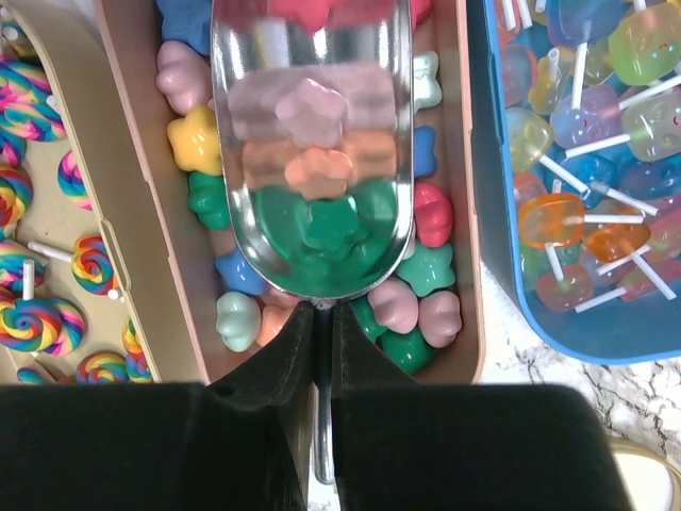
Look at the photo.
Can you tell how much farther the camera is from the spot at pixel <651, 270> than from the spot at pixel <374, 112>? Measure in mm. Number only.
28
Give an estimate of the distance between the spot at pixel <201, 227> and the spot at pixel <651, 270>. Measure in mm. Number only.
166
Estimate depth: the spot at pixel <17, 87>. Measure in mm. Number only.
135
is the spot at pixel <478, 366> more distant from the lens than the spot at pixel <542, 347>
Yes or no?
no
